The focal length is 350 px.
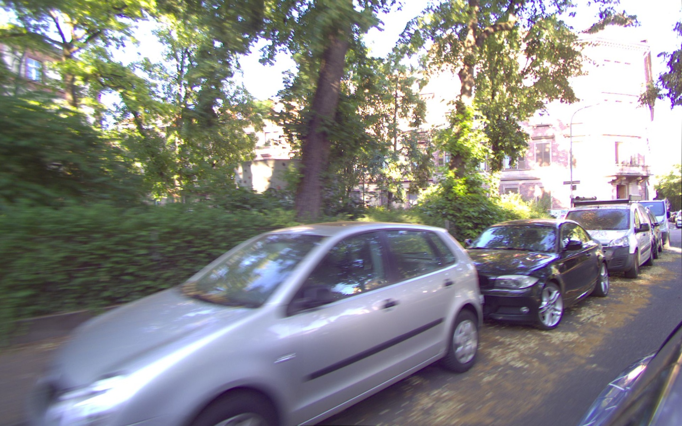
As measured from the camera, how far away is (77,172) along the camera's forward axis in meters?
5.53

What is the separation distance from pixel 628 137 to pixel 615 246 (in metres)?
33.8

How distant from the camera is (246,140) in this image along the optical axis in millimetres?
22898

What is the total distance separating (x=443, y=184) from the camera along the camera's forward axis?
11.0 m

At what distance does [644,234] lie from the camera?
8626mm

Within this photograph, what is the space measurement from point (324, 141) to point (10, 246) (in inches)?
201

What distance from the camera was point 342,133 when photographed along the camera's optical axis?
6.98 meters

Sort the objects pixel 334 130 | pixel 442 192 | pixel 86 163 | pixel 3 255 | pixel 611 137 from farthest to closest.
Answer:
1. pixel 611 137
2. pixel 442 192
3. pixel 334 130
4. pixel 86 163
5. pixel 3 255

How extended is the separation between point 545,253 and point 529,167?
1295 inches

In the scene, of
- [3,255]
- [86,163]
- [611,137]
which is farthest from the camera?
[611,137]

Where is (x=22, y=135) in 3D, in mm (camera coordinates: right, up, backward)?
(-4044, 916, -4538)

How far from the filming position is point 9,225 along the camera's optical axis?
4013 millimetres

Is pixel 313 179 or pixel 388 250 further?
pixel 313 179

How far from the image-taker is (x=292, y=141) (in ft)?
27.9

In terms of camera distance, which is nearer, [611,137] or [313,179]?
[313,179]

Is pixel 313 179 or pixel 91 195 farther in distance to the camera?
pixel 313 179

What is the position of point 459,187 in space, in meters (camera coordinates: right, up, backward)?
(3.83, 0.63, -10.99)

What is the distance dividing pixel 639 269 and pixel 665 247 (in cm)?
759

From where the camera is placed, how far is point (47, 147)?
17.9 ft

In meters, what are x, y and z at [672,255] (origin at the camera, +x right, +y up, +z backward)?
(10.70, -1.42, -11.24)

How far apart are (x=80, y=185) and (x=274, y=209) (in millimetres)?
3044

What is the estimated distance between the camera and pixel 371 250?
4552 millimetres

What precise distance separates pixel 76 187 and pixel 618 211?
12297 millimetres
